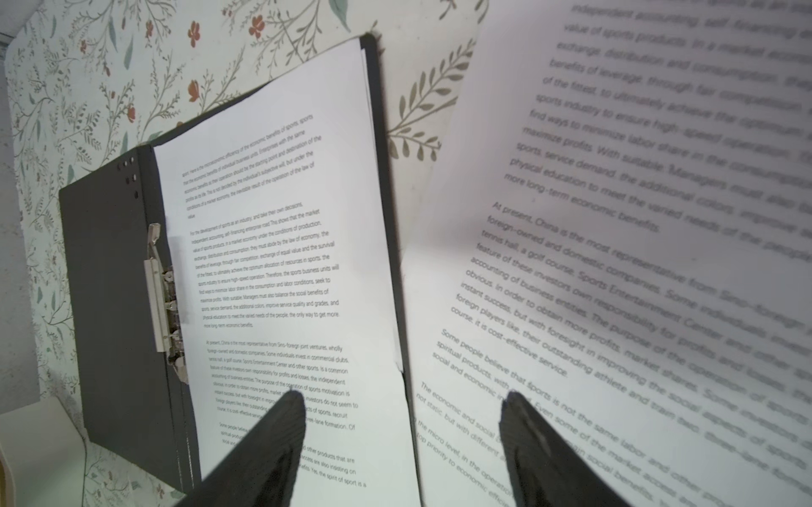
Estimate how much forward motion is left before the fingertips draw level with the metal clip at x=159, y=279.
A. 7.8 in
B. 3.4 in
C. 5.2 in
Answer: C.
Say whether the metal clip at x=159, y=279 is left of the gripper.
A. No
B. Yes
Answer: B.
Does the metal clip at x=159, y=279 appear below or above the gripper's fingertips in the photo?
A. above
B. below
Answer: A.
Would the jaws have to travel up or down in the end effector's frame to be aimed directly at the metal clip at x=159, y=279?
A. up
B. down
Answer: B.
